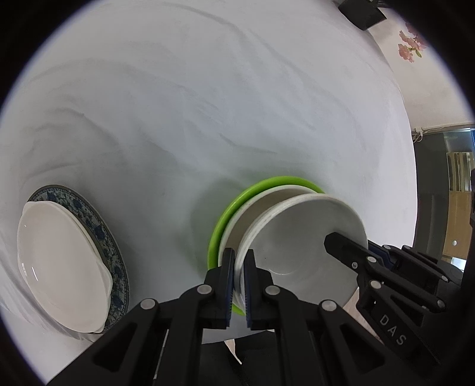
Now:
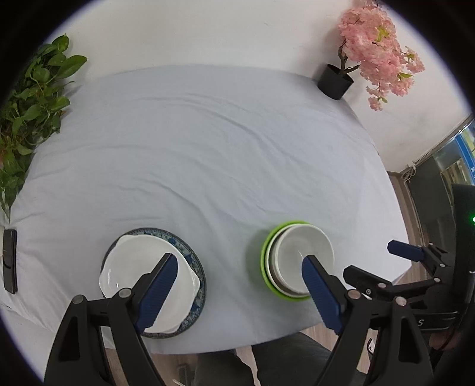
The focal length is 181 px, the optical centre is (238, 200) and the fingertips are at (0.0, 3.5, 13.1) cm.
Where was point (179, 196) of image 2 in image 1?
[94, 125]
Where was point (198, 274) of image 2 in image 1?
[113, 257]
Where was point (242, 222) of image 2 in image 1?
[189, 165]
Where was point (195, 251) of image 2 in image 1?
[107, 221]
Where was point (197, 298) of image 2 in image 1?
[118, 291]
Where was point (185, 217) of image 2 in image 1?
[99, 160]
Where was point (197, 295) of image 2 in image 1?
[116, 287]
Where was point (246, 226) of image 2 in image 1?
[194, 173]
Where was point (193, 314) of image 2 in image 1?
[119, 311]
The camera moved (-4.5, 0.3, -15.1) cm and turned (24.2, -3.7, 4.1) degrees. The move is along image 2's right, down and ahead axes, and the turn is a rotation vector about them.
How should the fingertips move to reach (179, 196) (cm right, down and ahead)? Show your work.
Same point in image 1: (94, 125)
Lens distortion: too large to triangulate
Depth by eye ≈ 32.1 cm
Right of the camera ≈ -10.8 cm
Down from the camera ≈ -0.7 cm
Offset = (right, down, depth) - fingertips = (-10.8, -0.7, 32.1) - (0.0, 3.5, 13.1) = (-10.8, -4.2, 19.0) cm
Is that point where the fingertips would close? no
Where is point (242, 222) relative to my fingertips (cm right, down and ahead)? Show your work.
Same point in image 1: (189, 165)
Lens distortion: small
Without the rotation = (189, 165) rotated by (-24.2, 3.7, -4.1) degrees = (201, 246)
Shift in x = 201 - 242 = -41 px
Pixels from centre = 201 - 238 = -37 px
Depth = (focal length × move right - pixels from centre × move ahead) / shift = (181 × (-4.5) - (-37) × (-15.1)) / (-41) = (-814.5 - 558.7) / (-41) = -1373.2 / (-41) = 33.5 cm
Right of the camera = (x - centre x) × depth / focal length = (242 - 238) × 33.5 / 181 = 0.7 cm
Down from the camera = (y - centre y) × depth / focal length = (222 - 200) × 33.5 / 181 = 4.1 cm
Offset = (right, down, depth) - fingertips = (0.7, 4.1, 33.5) - (0.0, 3.5, 13.1) = (0.7, 0.6, 20.4) cm
Is that point where the fingertips would close? no
